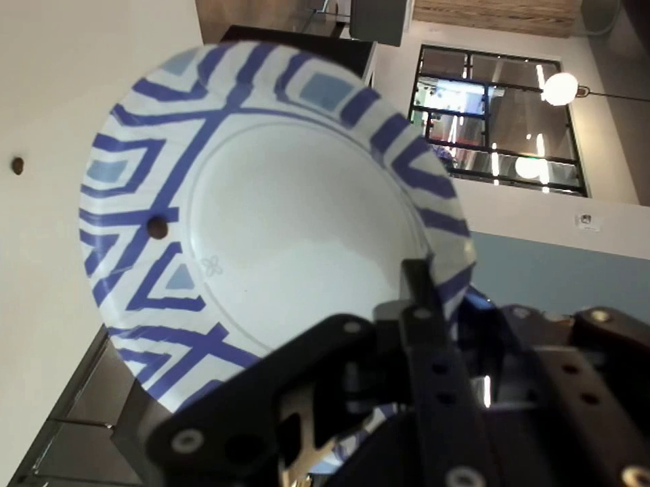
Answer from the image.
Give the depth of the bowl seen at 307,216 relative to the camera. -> 19.8cm.
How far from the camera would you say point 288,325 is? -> 21.5cm.
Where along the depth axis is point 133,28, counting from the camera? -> 47.2cm.
